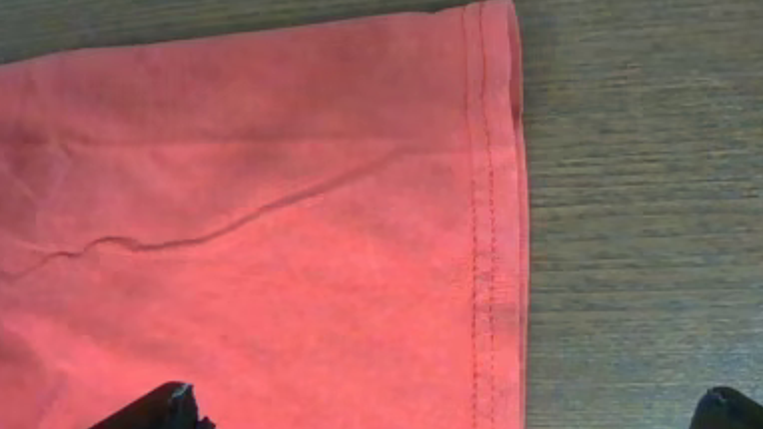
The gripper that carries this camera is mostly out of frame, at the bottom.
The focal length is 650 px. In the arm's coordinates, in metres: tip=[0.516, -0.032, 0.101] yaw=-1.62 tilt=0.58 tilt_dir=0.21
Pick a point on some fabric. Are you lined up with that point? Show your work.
Fabric: pixel (208, 212)
Going straight down, the gripper lands at: (503, 341)
Gap right in the image ≈ -0.100 m
Gap up in the image ≈ 0.040 m
Image right, in the arm's axes = (cos(yaw), sin(yaw)) = (cos(-1.62), sin(-1.62)) = (-0.049, -0.999)
Image up, in the arm's axes = (-sin(yaw), cos(yaw)) = (0.999, -0.049)
Move = gap right * image right + gap up * image up = -0.100 * (-0.049, -0.999) + 0.040 * (0.999, -0.049) = (0.045, 0.098) m
Goal = tip + move = (0.516, -0.032) + (0.045, 0.098) = (0.561, 0.066) m
Length of the move = sqrt(0.045^2 + 0.098^2) = 0.108 m
Lined up (within 0.02 m)? 0.108 >= 0.02, so no
